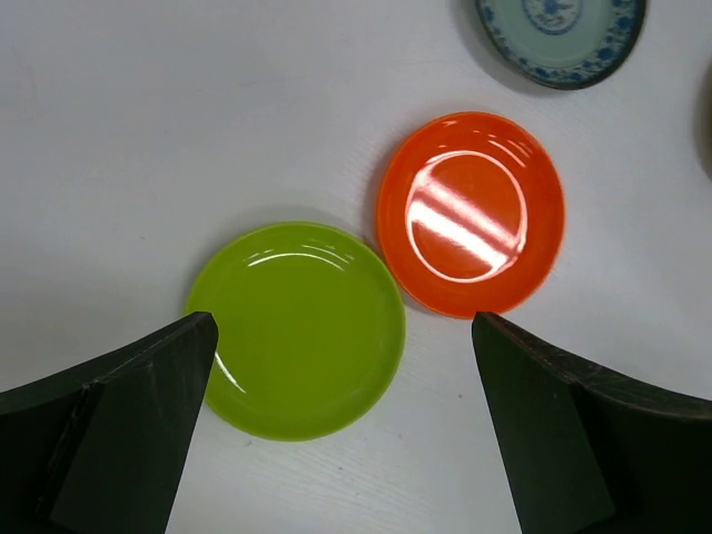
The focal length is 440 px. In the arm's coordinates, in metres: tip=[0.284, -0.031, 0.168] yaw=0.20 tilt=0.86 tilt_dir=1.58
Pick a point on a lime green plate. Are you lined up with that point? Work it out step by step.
Lime green plate: pixel (305, 303)
Where the gripper would land if lowered straight down: (302, 286)
Gap right in the image ≈ 0.003 m
Gap up in the image ≈ -0.012 m
Image right, in the arm's axes = (cos(yaw), sin(yaw)) = (cos(0.20), sin(0.20)) = (0.980, 0.199)
Image up, in the arm's axes = (-sin(yaw), cos(yaw)) = (-0.199, 0.980)
Move = gap right * image right + gap up * image up = 0.003 * (0.980, 0.199) + (-0.012) * (-0.199, 0.980) = (0.005, -0.011) m
New position = tip + move = (0.284, -0.031) + (0.005, -0.011) = (0.289, -0.042) m
Length of the move = sqrt(0.005^2 + (-0.011)^2) = 0.012 m
Lined up (within 0.02 m)? 0.012 < 0.02, so yes
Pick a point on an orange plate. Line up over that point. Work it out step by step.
Orange plate: pixel (471, 200)
Where the gripper would land if lowered straight down: (302, 286)
Gap right in the image ≈ 0.128 m
Gap up in the image ≈ 0.062 m
Image right, in the arm's axes = (cos(yaw), sin(yaw)) = (cos(0.20), sin(0.20)) = (0.980, 0.199)
Image up, in the arm's axes = (-sin(yaw), cos(yaw)) = (-0.199, 0.980)
Move = gap right * image right + gap up * image up = 0.128 * (0.980, 0.199) + 0.062 * (-0.199, 0.980) = (0.113, 0.086) m
New position = tip + move = (0.284, -0.031) + (0.113, 0.086) = (0.397, 0.055) m
Length of the move = sqrt(0.113^2 + 0.086^2) = 0.142 m
Lined up before the move (within 0.02 m)? 0.142 >= 0.02, so no
